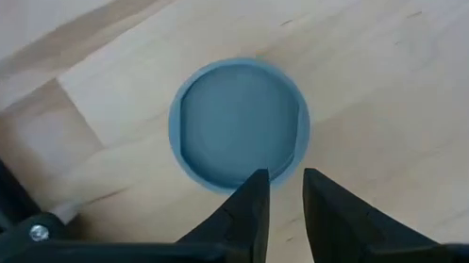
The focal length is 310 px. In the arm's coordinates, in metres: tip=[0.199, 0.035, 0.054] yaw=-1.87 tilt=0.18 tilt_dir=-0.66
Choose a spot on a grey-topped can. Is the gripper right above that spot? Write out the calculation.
Grey-topped can: at (239, 125)
Where the gripper would land: (270, 152)
Gap right in the picture ≈ -0.016 m
Gap up in the picture ≈ 0.013 m
Picture right, in the arm's axes = (cos(yaw), sin(yaw)) = (cos(-1.87), sin(-1.87)) = (-0.295, -0.956)
Picture up, in the arm's axes = (-sin(yaw), cos(yaw)) = (0.956, -0.295)
Move = gap right × picture right + gap up × picture up = -0.016 × (-0.295, -0.956) + 0.013 × (0.956, -0.295) = (0.017, 0.011) m
Target = tip + move = (0.199, 0.035) + (0.017, 0.011) = (0.216, 0.046) m
Length of the move = √(0.017² + 0.011²) = 0.02025 m
Lined up (within 0.02 m)? 0.02025 ≥ 0.02, so no
